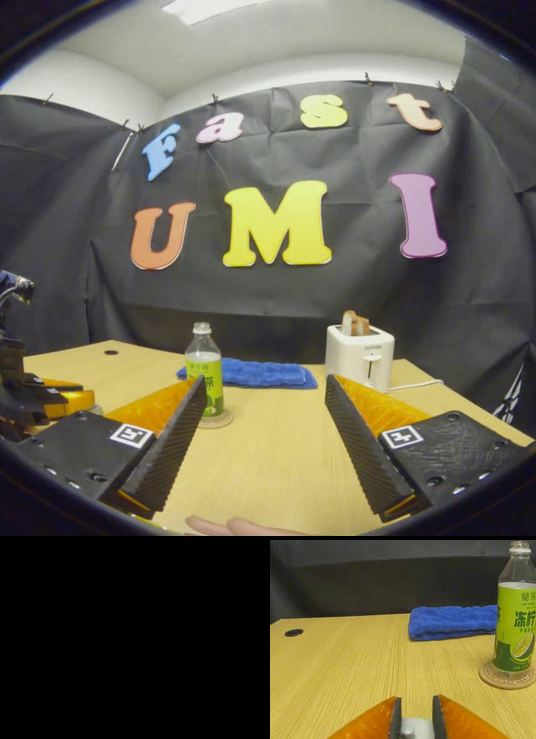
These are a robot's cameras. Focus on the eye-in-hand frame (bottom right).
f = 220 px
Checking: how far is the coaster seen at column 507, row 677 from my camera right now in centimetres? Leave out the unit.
26.6
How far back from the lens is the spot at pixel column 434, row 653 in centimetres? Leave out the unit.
37.6
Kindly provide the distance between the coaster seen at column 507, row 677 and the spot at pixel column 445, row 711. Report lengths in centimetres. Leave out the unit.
17.4
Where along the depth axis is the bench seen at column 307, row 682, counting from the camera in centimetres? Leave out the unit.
30.3
